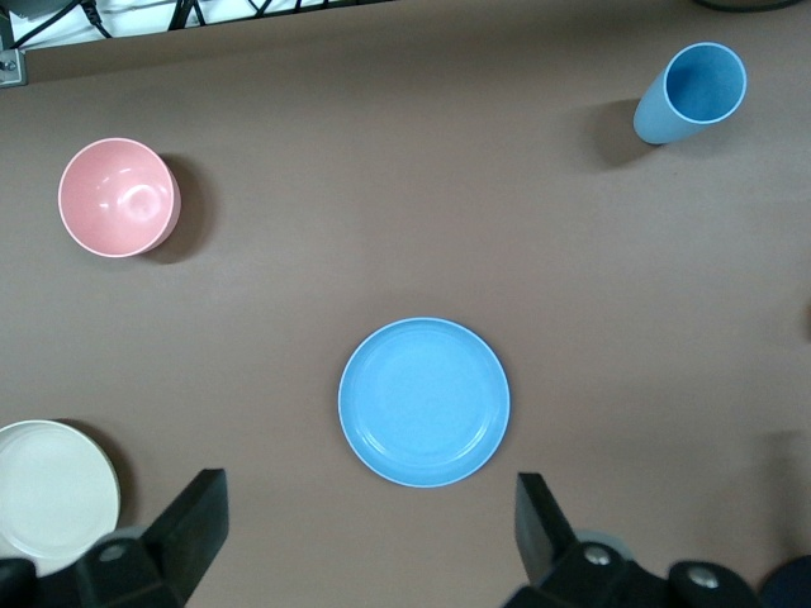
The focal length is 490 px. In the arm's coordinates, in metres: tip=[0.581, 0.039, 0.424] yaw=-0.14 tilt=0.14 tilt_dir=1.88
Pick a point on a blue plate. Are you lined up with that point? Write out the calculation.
Blue plate: pixel (426, 403)
Going straight down, the gripper lands at: (419, 360)
Offset right in the picture ≈ 0.008 m
Offset up in the picture ≈ -0.052 m
Picture right, in the arm's axes = (cos(yaw), sin(yaw)) = (cos(-0.14), sin(-0.14)) = (0.990, -0.140)
Picture up, in the arm's axes = (-sin(yaw), cos(yaw)) = (0.140, 0.990)
Move = offset right * picture right + offset up * picture up = 0.008 * (0.990, -0.140) + (-0.052) * (0.140, 0.990) = (0.001, -0.053) m
Goal = tip + move = (0.581, 0.039) + (0.001, -0.053) = (0.582, -0.014) m
Length of the move = sqrt(0.001^2 + (-0.053)^2) = 0.053 m
Lined up (within 0.02 m)? 0.053 >= 0.02, so no
